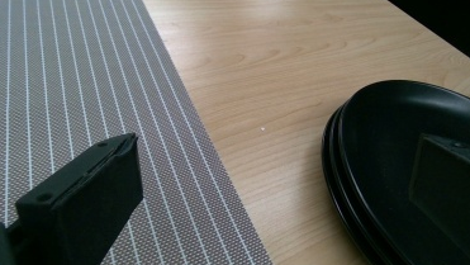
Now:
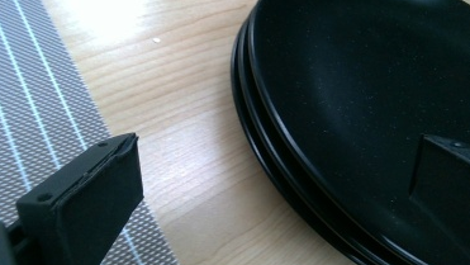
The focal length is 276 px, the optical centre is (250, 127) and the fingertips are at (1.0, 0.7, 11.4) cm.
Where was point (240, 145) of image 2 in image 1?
[322, 212]
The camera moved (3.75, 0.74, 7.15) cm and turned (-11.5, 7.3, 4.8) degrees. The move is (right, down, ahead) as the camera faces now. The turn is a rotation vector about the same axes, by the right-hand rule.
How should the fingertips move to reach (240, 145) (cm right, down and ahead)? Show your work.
In image 1: (322, 212)
Lens distortion: small
Without the rotation = (322, 212) rotated by (11.5, -7.3, -4.8) degrees = (288, 148)
Disparity in x = 288 - 240 = 48 px
Pixels from centre = 288 - 250 = 38 px
Depth = (focal length × move right - pixels from centre × move ahead) / disparity = (276 × 3.75 - 38 × 7.15) / 48 = (1035 - 271.7) / 48 = 763.3 / 48 = 15.9 cm
Right of the camera = (x - centre x) × depth / focal length = (240 - 250) × 15.9 / 276 = -0.6 cm
Down from the camera = (y - centre y) × depth / focal length = (145 - 127) × 15.9 / 276 = 1.0 cm
Offset = (right, down, depth) - fingertips = (-0.6, 1.0, 15.9) - (1.0, 0.7, 11.4) = (-1.6, 0.3, 4.5) cm
If I closed now, would that point be between the fingertips? no
